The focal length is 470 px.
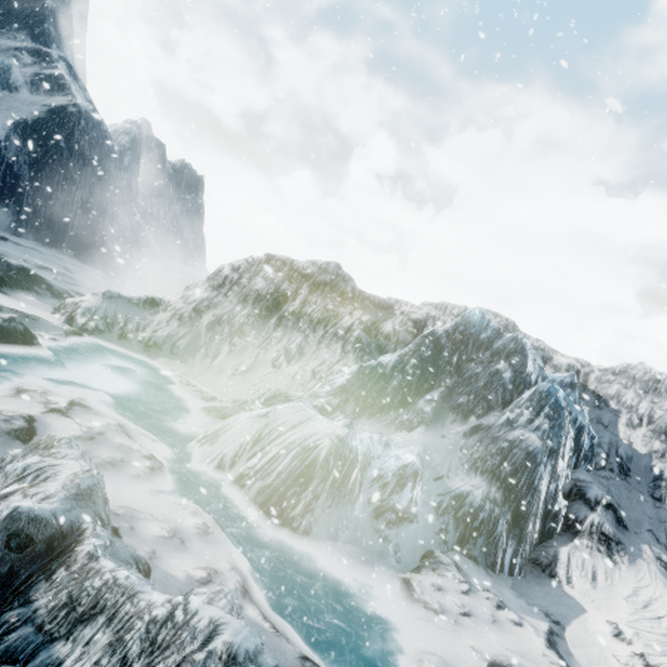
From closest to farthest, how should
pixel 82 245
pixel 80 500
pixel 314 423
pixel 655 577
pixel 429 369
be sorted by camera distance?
pixel 80 500, pixel 314 423, pixel 655 577, pixel 429 369, pixel 82 245

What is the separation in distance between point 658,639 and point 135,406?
9612mm

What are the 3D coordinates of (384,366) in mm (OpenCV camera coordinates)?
(1307, 871, 12505)

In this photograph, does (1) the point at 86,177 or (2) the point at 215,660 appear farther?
(1) the point at 86,177

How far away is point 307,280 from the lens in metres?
17.1

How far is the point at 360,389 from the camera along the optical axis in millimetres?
11859

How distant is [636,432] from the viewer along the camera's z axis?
519 inches

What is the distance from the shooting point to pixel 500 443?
1064 centimetres

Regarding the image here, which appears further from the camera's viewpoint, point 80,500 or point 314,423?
point 314,423

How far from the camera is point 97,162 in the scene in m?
33.7

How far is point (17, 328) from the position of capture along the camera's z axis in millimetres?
9303

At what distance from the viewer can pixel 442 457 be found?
10189 millimetres

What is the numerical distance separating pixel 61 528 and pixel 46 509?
0.15 meters

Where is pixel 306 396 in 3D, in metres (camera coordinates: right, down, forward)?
(-0.70, 1.54, 11.61)

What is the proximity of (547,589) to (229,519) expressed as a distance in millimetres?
5735

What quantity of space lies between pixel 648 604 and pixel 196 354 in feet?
39.1

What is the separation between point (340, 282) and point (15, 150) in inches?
1003

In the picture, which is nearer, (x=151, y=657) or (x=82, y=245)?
(x=151, y=657)

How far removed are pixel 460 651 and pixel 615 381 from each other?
11.9m

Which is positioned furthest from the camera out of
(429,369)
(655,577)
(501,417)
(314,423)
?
(429,369)

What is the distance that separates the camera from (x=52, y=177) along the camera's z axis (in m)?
30.3

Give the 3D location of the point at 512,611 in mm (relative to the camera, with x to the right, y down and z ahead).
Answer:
(2479, 3886, 6812)

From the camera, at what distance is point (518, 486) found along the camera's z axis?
9764 mm
